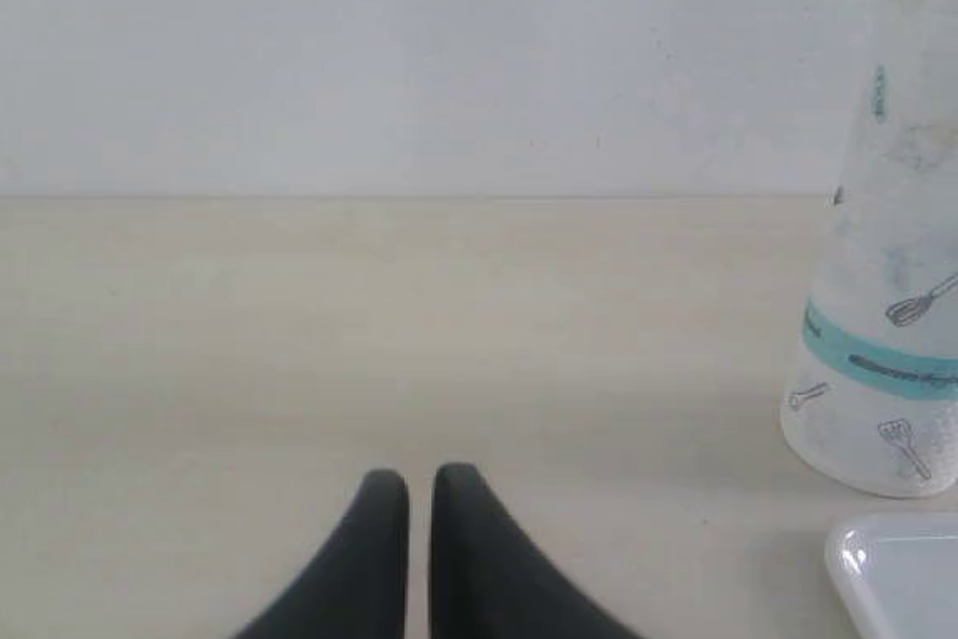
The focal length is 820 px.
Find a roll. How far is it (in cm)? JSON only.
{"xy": [890, 300], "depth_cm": 33.5}
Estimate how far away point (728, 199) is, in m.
0.666
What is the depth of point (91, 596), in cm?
34.0
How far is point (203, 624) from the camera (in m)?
0.328
